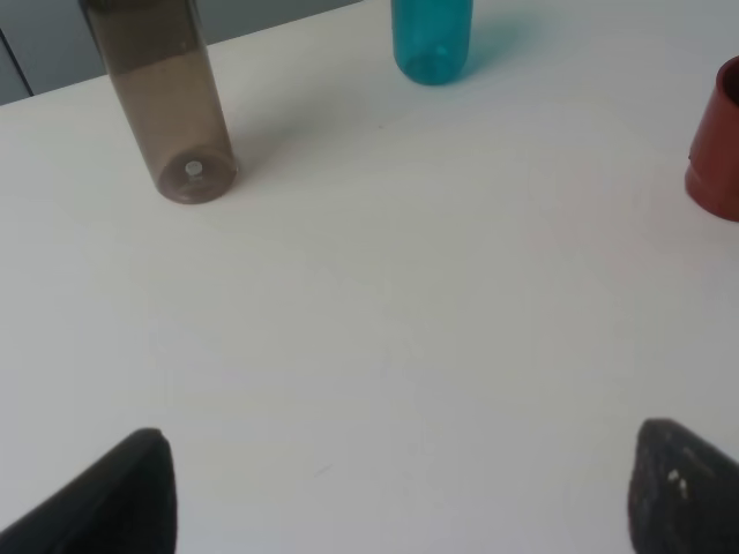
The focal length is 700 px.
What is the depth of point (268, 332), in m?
0.443
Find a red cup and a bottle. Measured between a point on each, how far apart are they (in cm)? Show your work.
Red cup: at (711, 178), depth: about 49.2 cm
Bottle: at (150, 40), depth: about 42.4 cm
Gap in the image plane: about 37.6 cm
Depth gap = 49.2 - 42.4 = 6.8 cm
Straight-line distance = sqrt(gap in the image plane^2 + depth gap^2) = sqrt(37.6^2 + 6.8^2) = 38.2 cm
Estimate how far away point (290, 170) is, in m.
0.538
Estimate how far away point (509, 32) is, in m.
0.654
